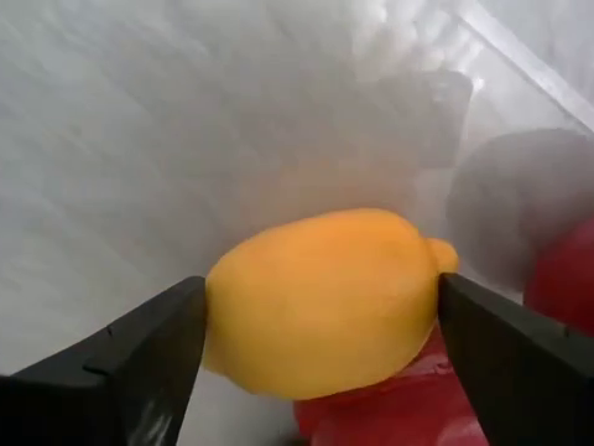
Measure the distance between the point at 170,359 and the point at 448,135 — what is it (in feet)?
0.328

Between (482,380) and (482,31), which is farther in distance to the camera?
(482,31)

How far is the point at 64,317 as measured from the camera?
0.479 feet

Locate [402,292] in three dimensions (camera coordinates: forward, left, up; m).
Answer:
(0.100, -0.026, -0.017)

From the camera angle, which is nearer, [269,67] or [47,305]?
[269,67]

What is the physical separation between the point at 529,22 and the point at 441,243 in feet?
0.211

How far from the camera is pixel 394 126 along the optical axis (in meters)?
0.122

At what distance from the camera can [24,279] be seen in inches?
5.47

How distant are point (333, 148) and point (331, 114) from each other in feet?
0.033

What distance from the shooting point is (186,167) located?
123 mm

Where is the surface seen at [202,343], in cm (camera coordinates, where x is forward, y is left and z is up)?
(10.1, 2.4, -3.0)

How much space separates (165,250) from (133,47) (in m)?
0.063

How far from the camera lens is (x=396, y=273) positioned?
0.331 feet

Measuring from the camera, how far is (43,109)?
0.377 feet

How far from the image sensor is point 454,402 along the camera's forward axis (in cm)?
11.6

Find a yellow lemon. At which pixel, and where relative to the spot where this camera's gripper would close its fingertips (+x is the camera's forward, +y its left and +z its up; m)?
(319, 301), offset (-0.011, 0.002, 0.001)

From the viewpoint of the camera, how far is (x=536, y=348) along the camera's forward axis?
0.069 metres
